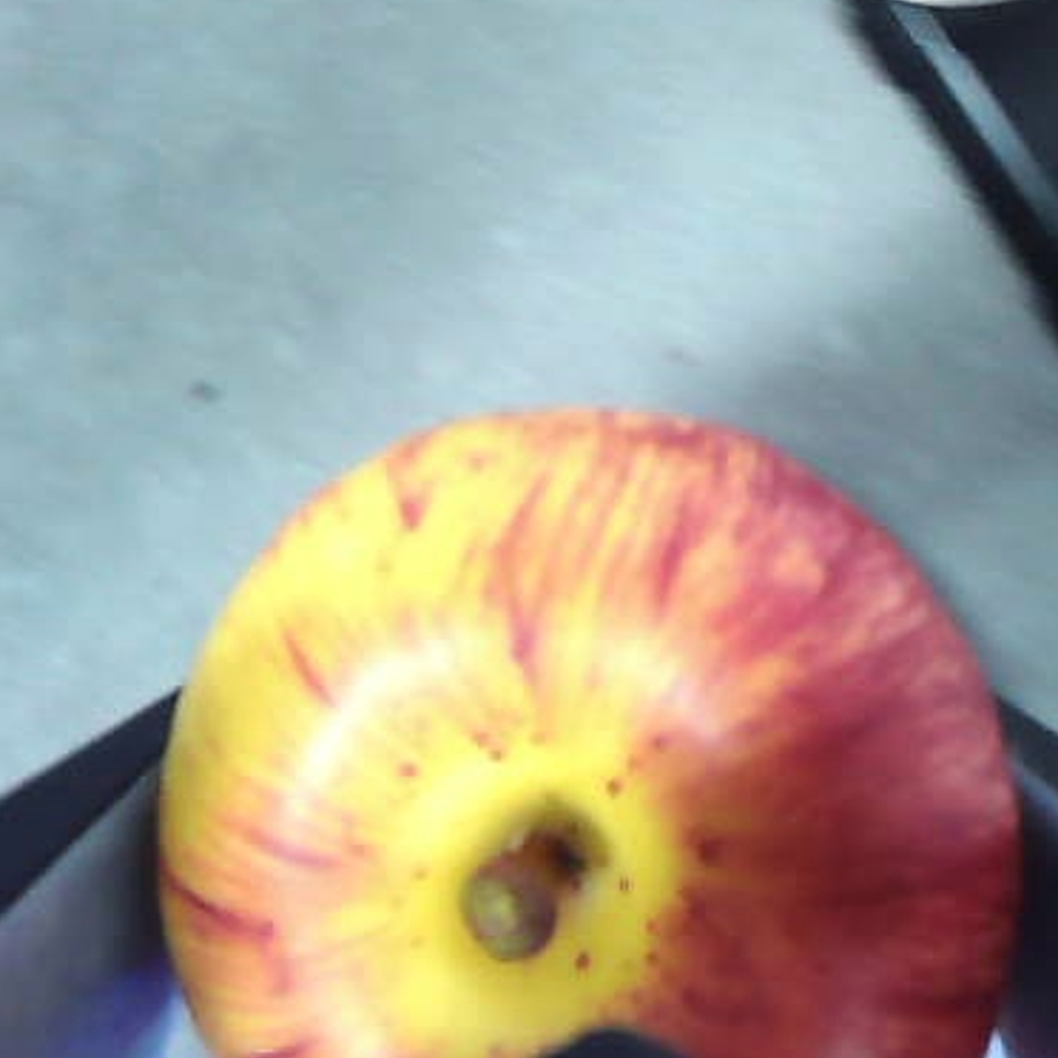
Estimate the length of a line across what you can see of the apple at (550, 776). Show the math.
Actual size ≈ 6.1 cm
Edges: (163, 776), (1008, 776)
Apparent size = 1008 − 163 = 845 px
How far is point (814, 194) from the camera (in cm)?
34.5
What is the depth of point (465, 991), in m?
0.084
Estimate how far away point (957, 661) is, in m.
0.091
